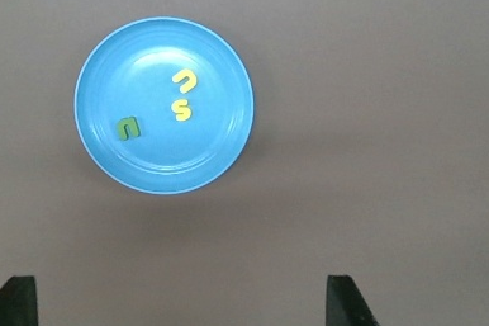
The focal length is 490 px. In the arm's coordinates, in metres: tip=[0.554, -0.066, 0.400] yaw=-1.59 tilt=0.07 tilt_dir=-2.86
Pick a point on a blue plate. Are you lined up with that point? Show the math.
Blue plate: pixel (218, 62)
Going straight down, the gripper lands at: (198, 101)
Offset right in the picture: about 0.024 m
Offset up in the picture: about 0.043 m
Picture right, in the arm's axes = (cos(yaw), sin(yaw)) = (cos(-1.59), sin(-1.59)) = (-0.019, -1.000)
Picture up, in the arm's axes = (-sin(yaw), cos(yaw)) = (1.000, -0.019)
Move = offset right * picture right + offset up * picture up = 0.024 * (-0.019, -1.000) + 0.043 * (1.000, -0.019) = (0.043, -0.025) m
Target = tip + move = (0.554, -0.066) + (0.043, -0.025) = (0.597, -0.091) m
Length of the move = sqrt(0.043^2 + (-0.025)^2) = 0.050 m
Lined up (within 0.02 m)? 0.050 >= 0.02, so no
